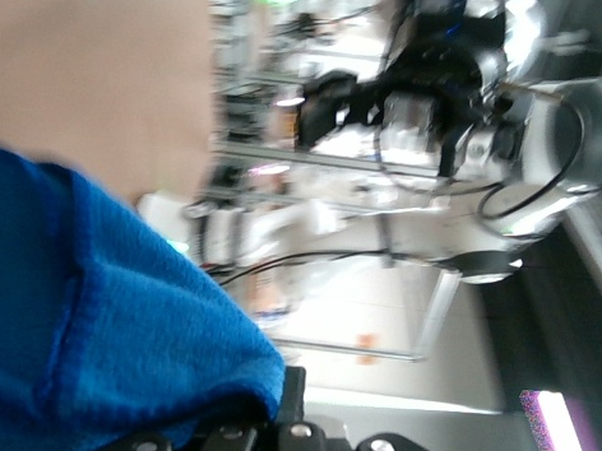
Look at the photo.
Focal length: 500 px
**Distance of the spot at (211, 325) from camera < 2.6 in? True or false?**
False

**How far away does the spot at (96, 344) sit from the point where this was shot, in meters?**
I'd say 0.148 m.

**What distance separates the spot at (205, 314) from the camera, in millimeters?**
Somewhere near 157 mm.

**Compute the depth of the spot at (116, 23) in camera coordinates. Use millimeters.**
Looks like 791 mm.

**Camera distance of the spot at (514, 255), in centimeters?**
About 58.1 cm from the camera.

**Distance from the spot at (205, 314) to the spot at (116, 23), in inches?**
Around 30.4 in.

